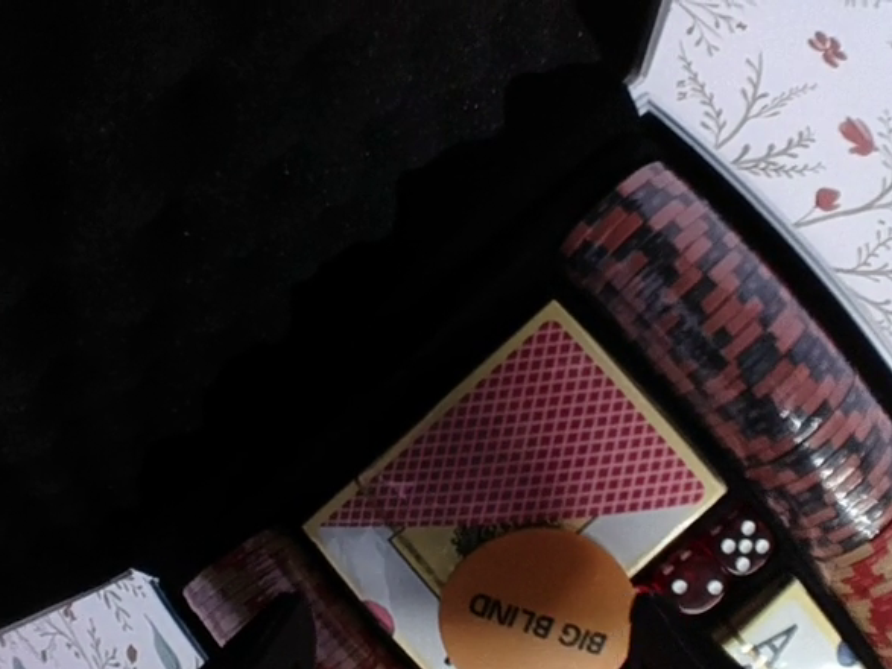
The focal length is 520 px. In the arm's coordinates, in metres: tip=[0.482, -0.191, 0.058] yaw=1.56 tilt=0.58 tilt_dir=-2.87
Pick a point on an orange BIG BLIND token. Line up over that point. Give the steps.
Orange BIG BLIND token: pixel (535, 608)
Going straight down, the gripper lands at: (487, 585)
Error right in the image ≈ 0.012 m
Error up in the image ≈ -0.006 m
Image right, in the arm's axes = (cos(yaw), sin(yaw)) = (cos(1.56), sin(1.56)) = (0.011, 1.000)
Image up, in the arm's axes = (-sin(yaw), cos(yaw)) = (-1.000, 0.011)
Move = error right × image right + error up × image up = 0.012 × (0.011, 1.000) + (-0.006) × (-1.000, 0.011) = (0.006, 0.012) m
Target = tip + move = (0.482, -0.191) + (0.006, 0.012) = (0.488, -0.179) m
Distance to move = √(0.006² + 0.012²) = 0.013 m
Lined up to begin with (within 0.02 m)? 0.013 < 0.02, so yes
